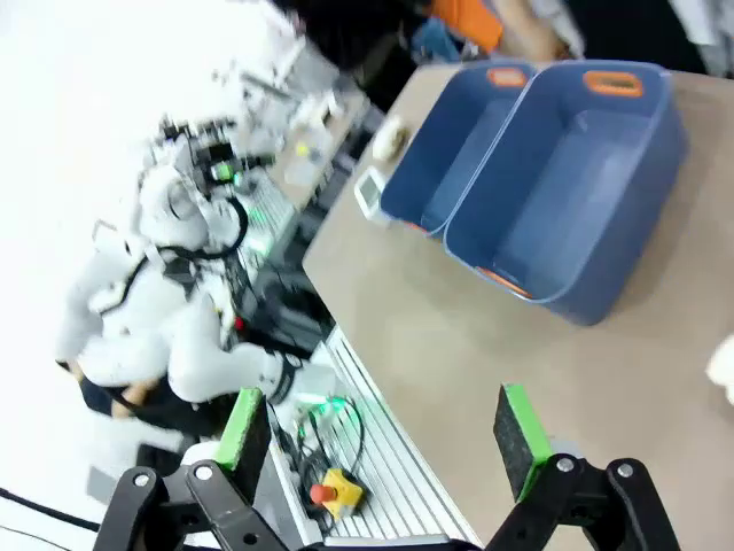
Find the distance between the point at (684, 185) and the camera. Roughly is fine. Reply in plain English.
It's about 34 cm away.
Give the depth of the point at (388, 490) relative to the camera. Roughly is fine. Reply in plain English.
Depth: 70 cm.
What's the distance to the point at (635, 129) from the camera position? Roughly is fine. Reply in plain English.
Its depth is about 40 cm.
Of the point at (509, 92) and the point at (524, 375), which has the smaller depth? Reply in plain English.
The point at (524, 375) is in front.
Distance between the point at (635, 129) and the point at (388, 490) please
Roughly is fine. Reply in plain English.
approx 70 cm
